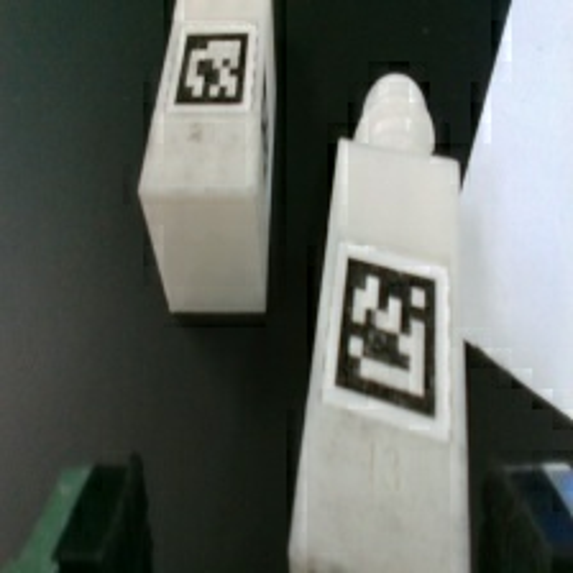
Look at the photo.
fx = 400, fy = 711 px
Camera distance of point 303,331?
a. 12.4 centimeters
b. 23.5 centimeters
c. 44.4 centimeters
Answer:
a
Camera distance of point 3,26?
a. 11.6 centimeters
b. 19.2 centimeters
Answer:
b
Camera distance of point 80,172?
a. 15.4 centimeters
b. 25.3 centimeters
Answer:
a
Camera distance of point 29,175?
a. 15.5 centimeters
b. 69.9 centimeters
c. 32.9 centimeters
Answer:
a
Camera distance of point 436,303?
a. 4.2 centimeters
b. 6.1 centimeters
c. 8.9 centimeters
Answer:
c
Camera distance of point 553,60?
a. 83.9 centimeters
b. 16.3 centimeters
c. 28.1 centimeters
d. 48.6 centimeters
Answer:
b
